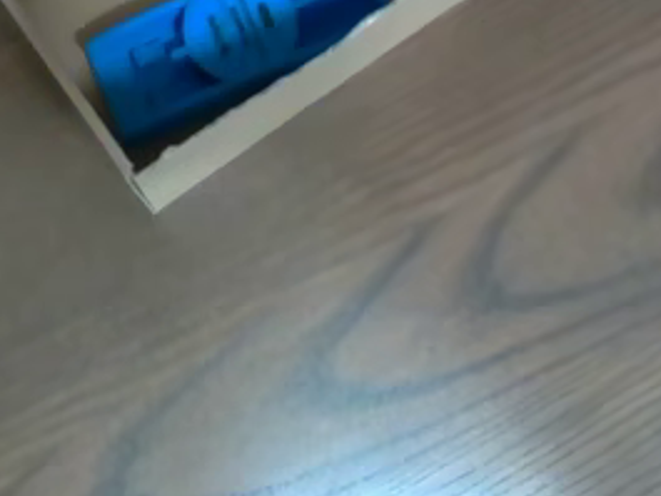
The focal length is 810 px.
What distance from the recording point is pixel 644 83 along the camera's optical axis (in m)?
0.43

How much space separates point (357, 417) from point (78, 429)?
0.14 m

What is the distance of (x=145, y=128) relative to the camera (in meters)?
0.38

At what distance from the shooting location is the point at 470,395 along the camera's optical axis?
15.89 inches

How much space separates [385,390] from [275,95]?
16.4cm

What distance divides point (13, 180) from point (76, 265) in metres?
0.05

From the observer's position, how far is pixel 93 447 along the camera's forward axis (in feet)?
1.25

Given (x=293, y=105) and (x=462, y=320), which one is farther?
(x=462, y=320)

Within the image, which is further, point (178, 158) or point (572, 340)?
point (572, 340)

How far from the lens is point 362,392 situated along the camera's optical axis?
398 millimetres

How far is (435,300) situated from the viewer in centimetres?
40.7

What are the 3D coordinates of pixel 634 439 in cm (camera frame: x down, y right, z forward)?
(9.3, 14.4, 41.1)

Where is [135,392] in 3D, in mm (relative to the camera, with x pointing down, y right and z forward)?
(71, -95, 385)

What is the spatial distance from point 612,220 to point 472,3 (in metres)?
0.13

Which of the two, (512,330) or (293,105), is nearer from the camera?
(293,105)

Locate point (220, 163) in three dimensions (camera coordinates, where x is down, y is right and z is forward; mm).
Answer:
(-39, -51, 372)

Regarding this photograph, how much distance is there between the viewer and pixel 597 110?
1.397 ft

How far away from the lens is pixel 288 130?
0.41 m

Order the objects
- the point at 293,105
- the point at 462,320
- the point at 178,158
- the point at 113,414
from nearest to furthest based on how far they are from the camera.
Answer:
1. the point at 178,158
2. the point at 293,105
3. the point at 113,414
4. the point at 462,320

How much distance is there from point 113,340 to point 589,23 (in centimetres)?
28.4

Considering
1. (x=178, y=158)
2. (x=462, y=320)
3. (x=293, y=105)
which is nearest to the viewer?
(x=178, y=158)

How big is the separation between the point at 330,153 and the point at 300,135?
0.02 meters

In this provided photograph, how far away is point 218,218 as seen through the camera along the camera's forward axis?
15.70 inches
